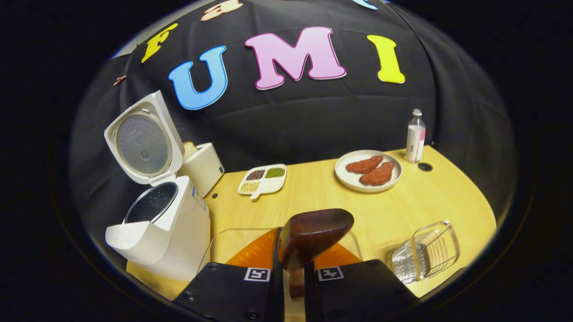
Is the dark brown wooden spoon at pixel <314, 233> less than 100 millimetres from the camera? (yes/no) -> Yes.
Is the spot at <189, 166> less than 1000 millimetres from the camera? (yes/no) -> Yes.
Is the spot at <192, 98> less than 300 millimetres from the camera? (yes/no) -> No.
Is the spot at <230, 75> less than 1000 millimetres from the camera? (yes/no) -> Yes.
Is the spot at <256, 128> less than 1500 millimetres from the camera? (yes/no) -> Yes.
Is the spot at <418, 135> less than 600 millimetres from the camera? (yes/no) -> Yes.
